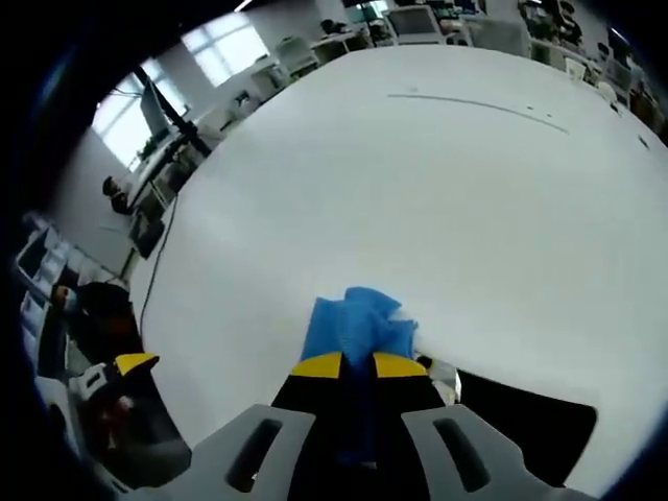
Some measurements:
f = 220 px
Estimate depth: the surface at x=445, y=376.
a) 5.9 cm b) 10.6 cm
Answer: b
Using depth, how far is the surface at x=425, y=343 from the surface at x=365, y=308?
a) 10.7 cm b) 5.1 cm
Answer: b
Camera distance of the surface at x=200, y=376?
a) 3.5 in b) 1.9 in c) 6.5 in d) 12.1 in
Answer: c
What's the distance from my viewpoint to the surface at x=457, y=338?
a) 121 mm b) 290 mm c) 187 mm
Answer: a
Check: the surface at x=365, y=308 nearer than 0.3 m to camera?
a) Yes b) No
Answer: a
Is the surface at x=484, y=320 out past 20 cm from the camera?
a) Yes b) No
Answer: b
